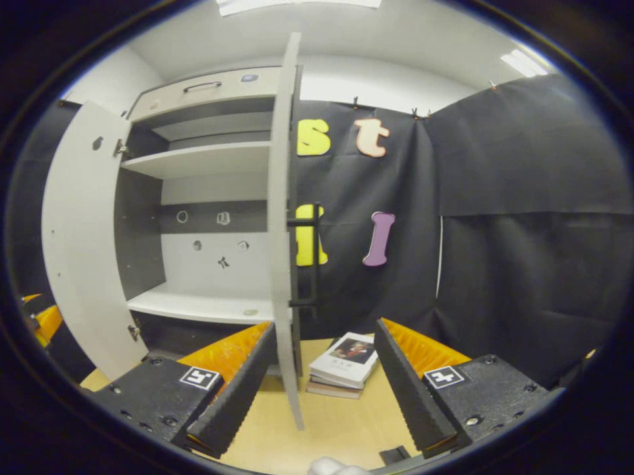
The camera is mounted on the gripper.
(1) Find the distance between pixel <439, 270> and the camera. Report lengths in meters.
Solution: Around 1.024 m
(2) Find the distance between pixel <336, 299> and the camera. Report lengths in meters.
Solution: Around 1.014 m
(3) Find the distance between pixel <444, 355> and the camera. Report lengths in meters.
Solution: Around 0.078 m
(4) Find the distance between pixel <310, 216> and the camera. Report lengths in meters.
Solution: Around 0.973 m
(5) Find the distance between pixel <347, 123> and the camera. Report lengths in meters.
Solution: Around 0.969 m
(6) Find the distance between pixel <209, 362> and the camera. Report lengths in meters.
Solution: Around 0.080 m
